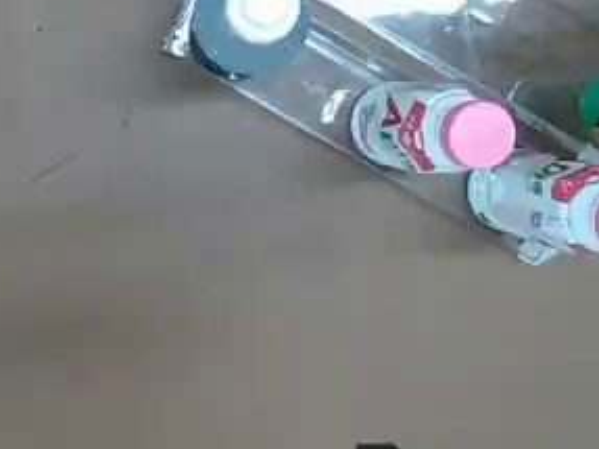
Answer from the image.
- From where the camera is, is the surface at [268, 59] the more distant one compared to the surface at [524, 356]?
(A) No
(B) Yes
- (A)
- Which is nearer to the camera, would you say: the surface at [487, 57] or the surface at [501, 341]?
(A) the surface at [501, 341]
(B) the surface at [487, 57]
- (B)
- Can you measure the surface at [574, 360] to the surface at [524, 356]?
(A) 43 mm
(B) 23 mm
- (A)
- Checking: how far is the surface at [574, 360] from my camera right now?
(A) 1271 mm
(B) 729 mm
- (B)
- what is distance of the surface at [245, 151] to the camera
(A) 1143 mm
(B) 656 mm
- (B)
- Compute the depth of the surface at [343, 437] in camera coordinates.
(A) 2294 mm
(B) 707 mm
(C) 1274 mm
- (B)
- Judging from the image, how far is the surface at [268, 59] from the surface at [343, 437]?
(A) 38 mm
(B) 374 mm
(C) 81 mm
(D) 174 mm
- (B)
